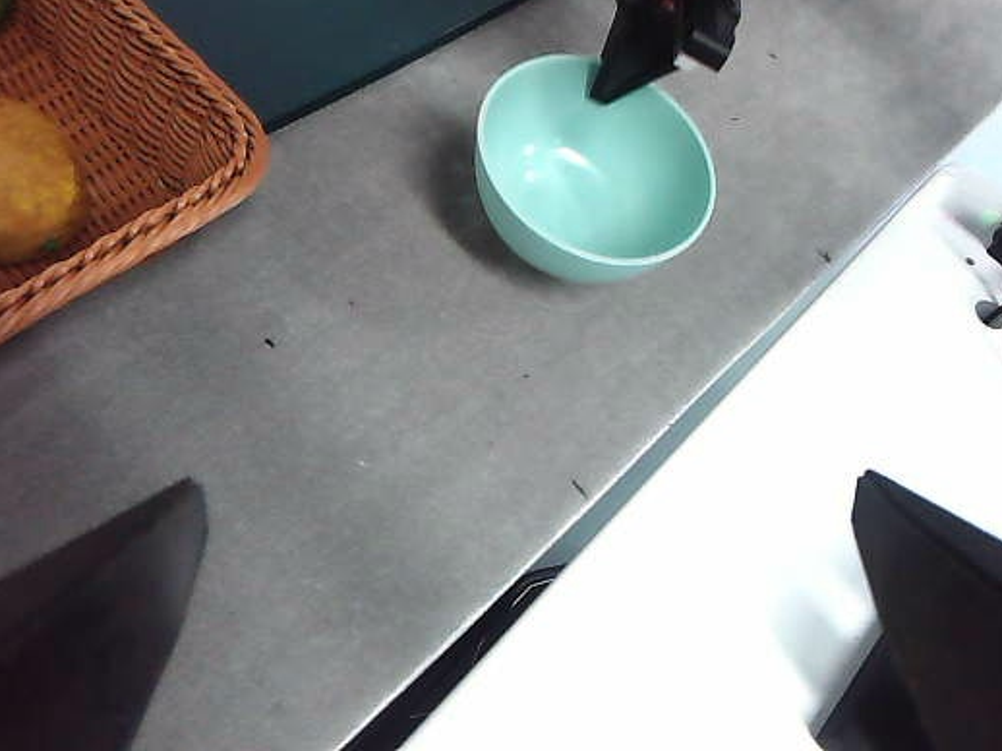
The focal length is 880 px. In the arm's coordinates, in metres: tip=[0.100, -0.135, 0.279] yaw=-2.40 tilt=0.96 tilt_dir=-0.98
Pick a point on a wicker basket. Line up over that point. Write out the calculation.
Wicker basket: pixel (95, 76)
Spot straight below the gripper: (389, 738)
Offset right in the image ≈ -0.169 m
Offset up in the image ≈ 0.276 m
Image right, in the arm's axes = (cos(yaw), sin(yaw)) = (cos(-2.40), sin(-2.40)) = (-0.737, -0.675)
Image up, in the arm's axes = (-sin(yaw), cos(yaw)) = (0.675, -0.737)
Move = offset right * image right + offset up * image up = -0.169 * (-0.737, -0.675) + 0.276 * (0.675, -0.737) = (0.311, -0.089) m
Goal = tip + move = (0.100, -0.135) + (0.311, -0.089) = (0.411, -0.224) m
Distance to move = sqrt(0.311^2 + (-0.089)^2) = 0.323 m
Lined up before the move (within 0.02 m)? 0.323 >= 0.02, so no
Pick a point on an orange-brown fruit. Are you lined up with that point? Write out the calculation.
Orange-brown fruit: pixel (0, 179)
Spot straight below the gripper: (389, 738)
Offset right in the image ≈ -0.177 m
Offset up in the image ≈ 0.188 m
Image right, in the arm's axes = (cos(yaw), sin(yaw)) = (cos(-2.40), sin(-2.40)) = (-0.737, -0.675)
Image up, in the arm's axes = (-sin(yaw), cos(yaw)) = (0.675, -0.737)
Move = offset right * image right + offset up * image up = -0.177 * (-0.737, -0.675) + 0.188 * (0.675, -0.737) = (0.257, -0.019) m
Goal = tip + move = (0.100, -0.135) + (0.257, -0.019) = (0.357, -0.154) m
Distance to move = sqrt(0.257^2 + (-0.019)^2) = 0.258 m
Lined up (within 0.02 m)? 0.258 >= 0.02, so no
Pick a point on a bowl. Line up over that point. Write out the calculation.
Bowl: pixel (594, 179)
Spot straight below the gripper: (389, 738)
Offset right in the image ≈ 0.084 m
Offset up in the image ≈ 0.271 m
Image right, in the arm's axes = (cos(yaw), sin(yaw)) = (cos(-2.40), sin(-2.40)) = (-0.737, -0.675)
Image up, in the arm's axes = (-sin(yaw), cos(yaw)) = (0.675, -0.737)
Move = offset right * image right + offset up * image up = 0.084 * (-0.737, -0.675) + 0.271 * (0.675, -0.737) = (0.121, -0.256) m
Goal = tip + move = (0.100, -0.135) + (0.121, -0.256) = (0.221, -0.391) m
Distance to move = sqrt(0.121^2 + (-0.256)^2) = 0.283 m
Lined up before the move (within 0.02 m)? 0.283 >= 0.02, so no
